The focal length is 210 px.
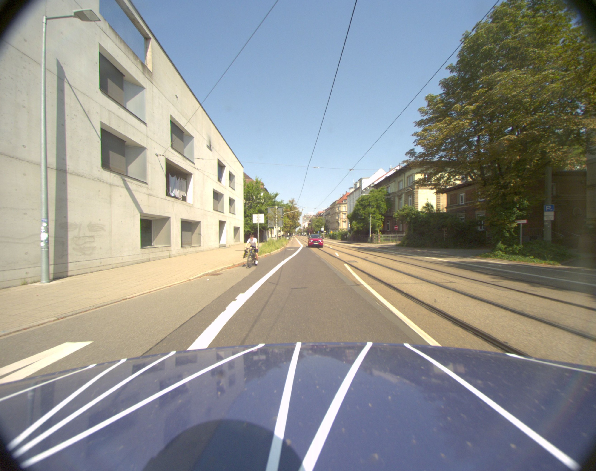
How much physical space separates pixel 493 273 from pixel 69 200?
53.8 ft

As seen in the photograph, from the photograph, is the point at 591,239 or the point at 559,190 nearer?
the point at 591,239

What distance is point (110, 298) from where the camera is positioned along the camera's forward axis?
6047 mm

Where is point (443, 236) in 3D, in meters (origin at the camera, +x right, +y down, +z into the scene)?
(15.22, -0.10, 22.08)

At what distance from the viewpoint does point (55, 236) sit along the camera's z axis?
7203 millimetres

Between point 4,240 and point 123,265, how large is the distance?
167 inches

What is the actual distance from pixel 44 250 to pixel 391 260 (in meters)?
14.6

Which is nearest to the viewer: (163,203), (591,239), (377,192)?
(163,203)

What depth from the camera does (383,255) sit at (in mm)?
15036

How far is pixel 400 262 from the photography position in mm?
11404

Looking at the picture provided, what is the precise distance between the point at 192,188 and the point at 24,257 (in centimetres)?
1135

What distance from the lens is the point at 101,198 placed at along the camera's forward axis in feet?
29.3

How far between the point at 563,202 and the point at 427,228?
38.9 ft

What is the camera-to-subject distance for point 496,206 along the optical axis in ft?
45.7

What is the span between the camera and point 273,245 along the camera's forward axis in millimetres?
22479

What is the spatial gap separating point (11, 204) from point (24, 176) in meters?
0.96

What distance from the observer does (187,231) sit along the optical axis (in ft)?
54.2

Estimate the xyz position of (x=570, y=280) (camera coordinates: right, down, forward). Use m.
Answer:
(9.39, 1.46, 7.25)

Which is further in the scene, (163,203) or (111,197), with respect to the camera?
(163,203)

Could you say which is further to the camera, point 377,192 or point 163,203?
point 377,192

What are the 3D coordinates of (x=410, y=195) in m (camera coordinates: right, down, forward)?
(19.07, -7.23, 35.89)

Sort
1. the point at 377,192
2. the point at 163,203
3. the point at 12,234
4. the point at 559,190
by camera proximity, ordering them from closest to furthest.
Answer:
the point at 12,234
the point at 163,203
the point at 559,190
the point at 377,192

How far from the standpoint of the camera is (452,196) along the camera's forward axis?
27.0 metres
